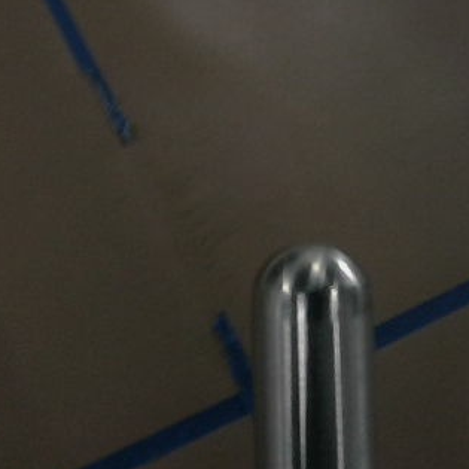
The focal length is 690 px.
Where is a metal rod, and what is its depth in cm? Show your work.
Location: (311, 298)
Endpoints: (255, 378), (368, 376)
Apparent size = √((368 − 255)² + (378 − 376)²) = 113 px
True size ≈ 2.0 cm
Depth = focal length × true size ÷ apparent size = 690 × 2.0 ÷ 113 = 12.2 cm
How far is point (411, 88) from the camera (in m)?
0.370
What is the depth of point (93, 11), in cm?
39.3
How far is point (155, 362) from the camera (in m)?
0.303
